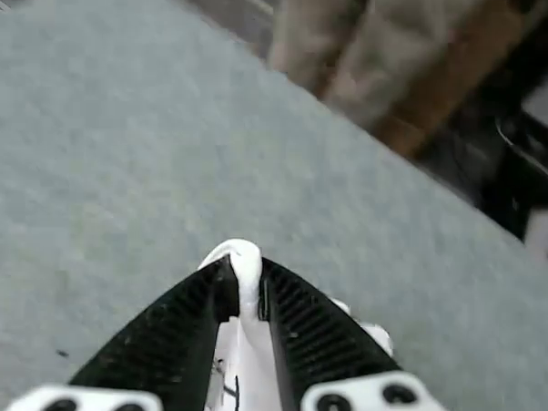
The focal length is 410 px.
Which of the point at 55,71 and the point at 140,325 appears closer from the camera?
the point at 140,325

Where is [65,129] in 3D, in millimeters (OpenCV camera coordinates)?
(-223, -81, 437)

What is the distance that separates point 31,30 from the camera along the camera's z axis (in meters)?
0.49

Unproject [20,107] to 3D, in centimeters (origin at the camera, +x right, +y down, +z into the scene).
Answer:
(-27.3, -10.5, 43.9)

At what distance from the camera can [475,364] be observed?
40.6cm

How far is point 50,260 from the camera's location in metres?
0.37

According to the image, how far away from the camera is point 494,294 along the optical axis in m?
0.45

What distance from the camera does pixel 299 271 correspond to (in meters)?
0.42

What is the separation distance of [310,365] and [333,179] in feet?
1.31

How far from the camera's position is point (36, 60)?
0.47m

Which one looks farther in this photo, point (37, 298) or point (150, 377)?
point (37, 298)

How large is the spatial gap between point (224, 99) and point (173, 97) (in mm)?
61

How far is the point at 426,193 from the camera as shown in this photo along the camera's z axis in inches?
19.45

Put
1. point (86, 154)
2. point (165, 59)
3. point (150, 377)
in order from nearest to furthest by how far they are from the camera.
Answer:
point (150, 377) → point (86, 154) → point (165, 59)

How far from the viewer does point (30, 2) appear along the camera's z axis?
1.682 feet

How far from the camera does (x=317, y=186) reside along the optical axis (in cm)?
46.9

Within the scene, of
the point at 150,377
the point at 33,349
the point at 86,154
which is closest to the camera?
the point at 150,377

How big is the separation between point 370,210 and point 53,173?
33.7 cm

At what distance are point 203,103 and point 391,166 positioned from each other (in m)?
0.24

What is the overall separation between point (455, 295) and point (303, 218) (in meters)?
0.17

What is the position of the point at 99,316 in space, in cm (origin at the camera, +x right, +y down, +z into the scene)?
(-15.2, 9.6, 35.9)

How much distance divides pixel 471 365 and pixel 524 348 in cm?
6.6
